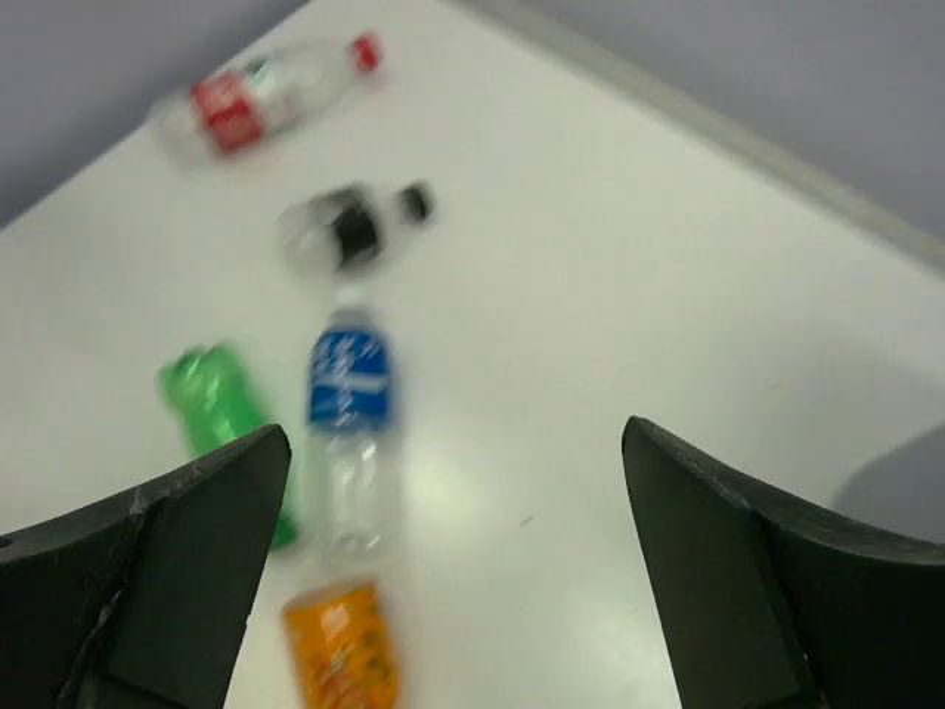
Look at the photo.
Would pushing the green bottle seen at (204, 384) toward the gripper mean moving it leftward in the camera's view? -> no
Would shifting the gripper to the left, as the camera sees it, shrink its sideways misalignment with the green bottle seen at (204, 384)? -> yes
